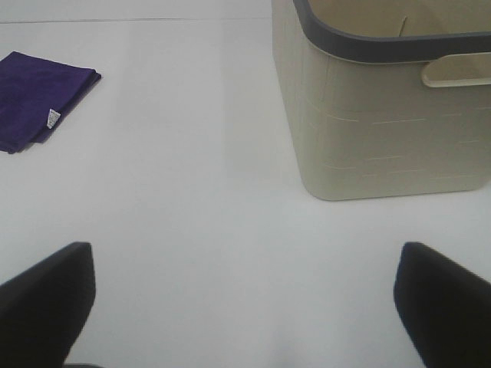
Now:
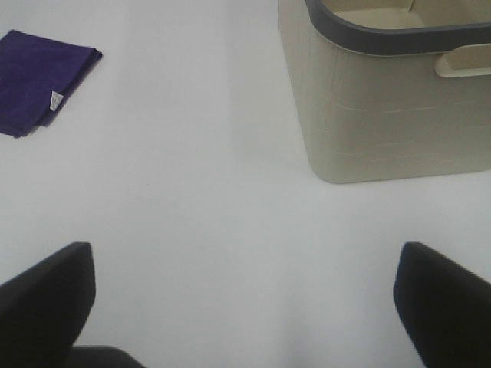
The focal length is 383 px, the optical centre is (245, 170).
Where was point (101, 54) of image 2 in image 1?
[100, 76]
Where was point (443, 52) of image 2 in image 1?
[429, 61]
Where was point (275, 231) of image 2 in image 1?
[267, 246]
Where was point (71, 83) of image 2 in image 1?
[69, 102]
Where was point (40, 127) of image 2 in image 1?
[35, 144]
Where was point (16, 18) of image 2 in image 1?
[18, 41]
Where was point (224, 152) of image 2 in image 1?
[218, 169]
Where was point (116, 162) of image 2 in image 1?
[110, 178]
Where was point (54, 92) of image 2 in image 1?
[51, 110]
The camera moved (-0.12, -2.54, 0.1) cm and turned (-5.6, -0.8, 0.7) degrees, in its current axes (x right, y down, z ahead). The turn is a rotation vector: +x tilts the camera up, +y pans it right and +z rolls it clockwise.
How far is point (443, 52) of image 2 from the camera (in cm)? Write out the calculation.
Match in image 1: (429, 61)
Lens distortion: small
With the camera's turn undone = (429, 61) rotated by (5.6, 0.8, -0.7) degrees = (440, 16)
Parallax in y = 16 − 52 = -36 px
Pixels from centre = 16 − 170 = -154 px
Depth = (focal length × move down − pixels from centre × move ahead) / parallax = (383 × (-2.54) − (-154) × 0.1) / (-36) = (-972.82 − (-15.4)) / (-36) = -957.42 / (-36) = 26.6 cm
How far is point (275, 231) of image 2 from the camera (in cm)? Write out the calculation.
Match in image 1: (267, 246)
Lens distortion: small
With the camera's turn undone = (267, 246) rotated by (5.6, 0.8, -0.7) degrees = (273, 207)
Parallax in y = 207 − 231 = -24 px
Pixels from centre = 207 − 170 = 37 px
Depth = (focal length × move down − pixels from centre × move ahead) / parallax = (383 × (-2.54) − 37 × 0.1) / (-24) = (-972.82 − 3.7) / (-24) = -976.52 / (-24) = 40.7 cm
